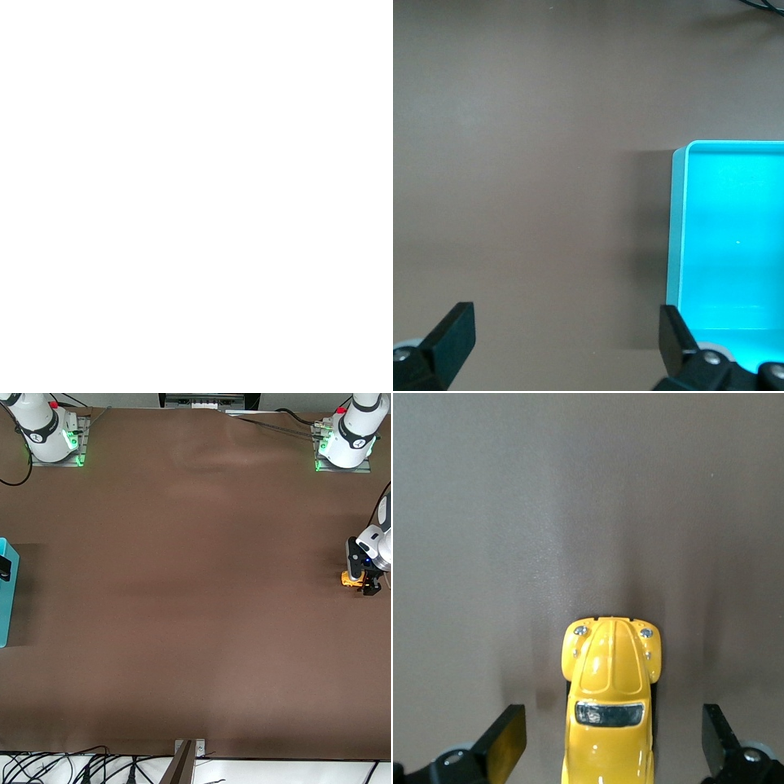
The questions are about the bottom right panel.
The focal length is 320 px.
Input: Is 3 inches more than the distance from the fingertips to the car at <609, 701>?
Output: yes
